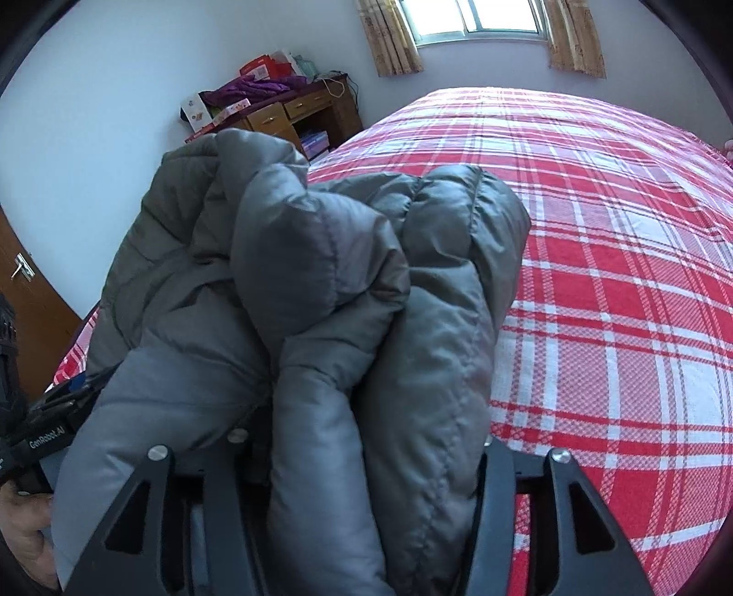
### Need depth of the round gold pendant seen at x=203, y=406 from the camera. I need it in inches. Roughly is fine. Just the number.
Round gold pendant not visible.

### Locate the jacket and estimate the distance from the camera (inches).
x=320, y=297, 3 inches

